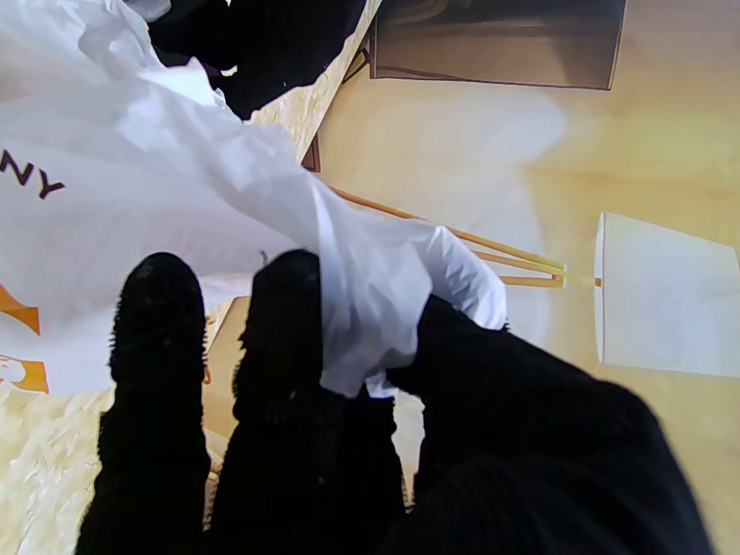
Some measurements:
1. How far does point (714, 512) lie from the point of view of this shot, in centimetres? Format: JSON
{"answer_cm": 38.8}
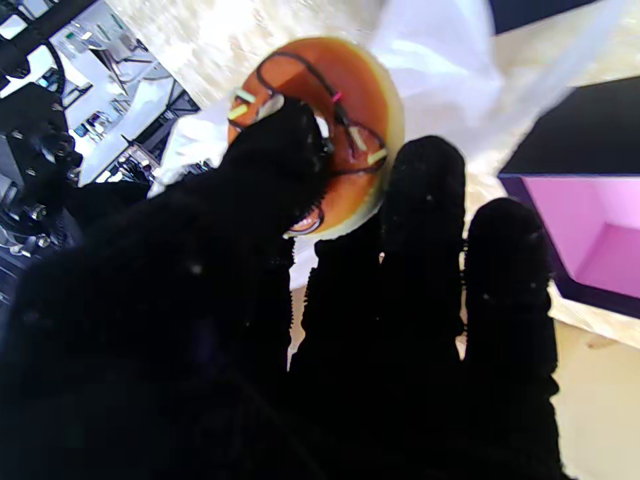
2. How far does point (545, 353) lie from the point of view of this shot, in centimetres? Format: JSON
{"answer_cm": 10.7}
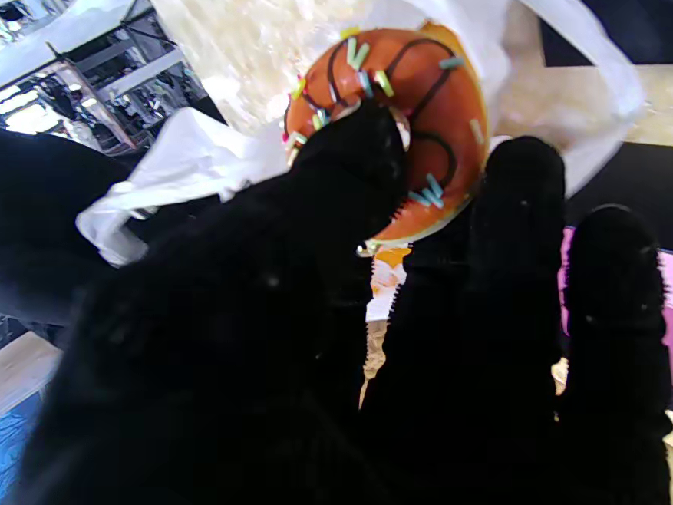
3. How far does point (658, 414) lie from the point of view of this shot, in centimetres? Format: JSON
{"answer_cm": 8.9}
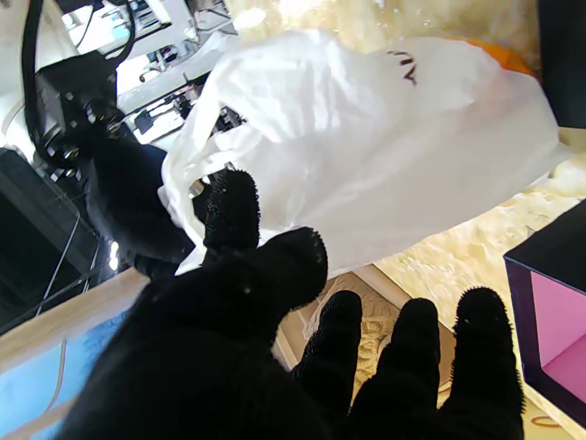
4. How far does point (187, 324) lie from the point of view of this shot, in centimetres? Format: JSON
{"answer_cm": 6.0}
